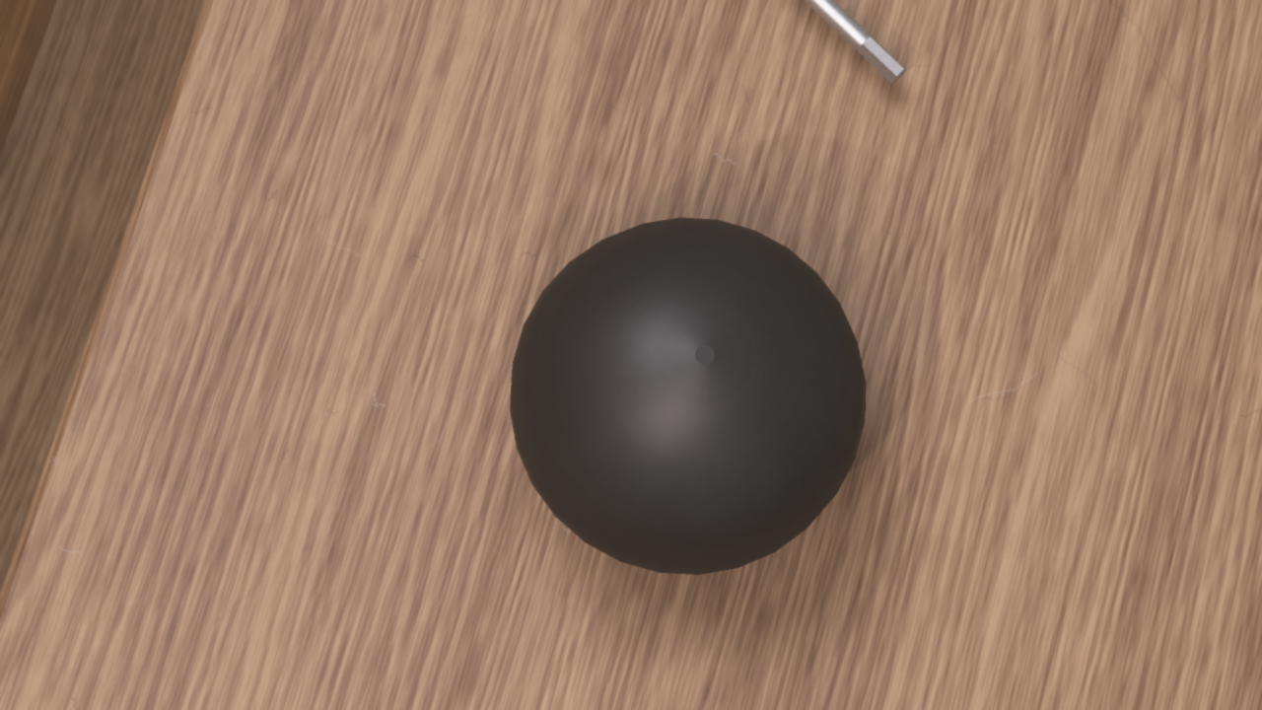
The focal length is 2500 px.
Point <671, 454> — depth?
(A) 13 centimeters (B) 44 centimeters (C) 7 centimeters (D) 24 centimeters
B
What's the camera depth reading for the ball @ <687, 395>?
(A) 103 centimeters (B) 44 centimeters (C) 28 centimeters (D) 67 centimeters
B
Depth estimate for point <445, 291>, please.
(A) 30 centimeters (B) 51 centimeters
B
